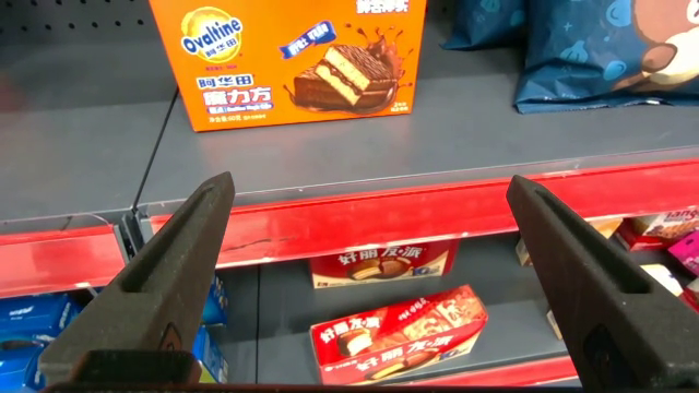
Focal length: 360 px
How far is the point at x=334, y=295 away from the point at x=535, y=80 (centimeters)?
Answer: 47.7
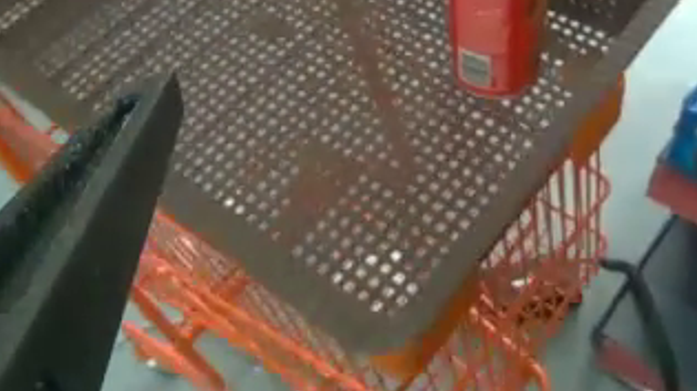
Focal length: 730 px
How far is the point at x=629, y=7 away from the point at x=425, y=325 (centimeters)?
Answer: 29.2
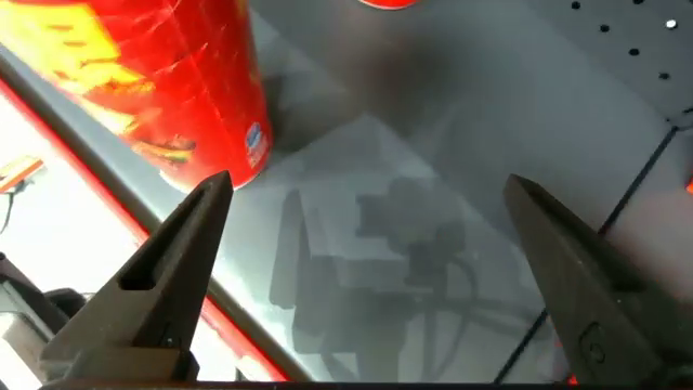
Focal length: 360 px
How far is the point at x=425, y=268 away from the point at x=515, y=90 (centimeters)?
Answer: 15.0
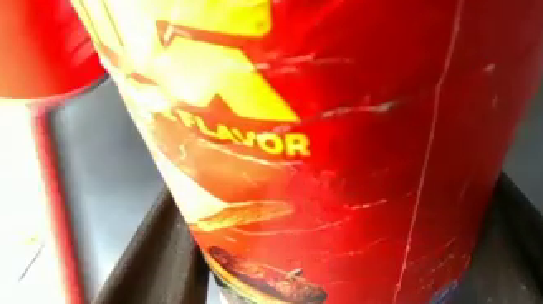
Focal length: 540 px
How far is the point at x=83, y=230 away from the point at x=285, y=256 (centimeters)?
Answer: 17.4
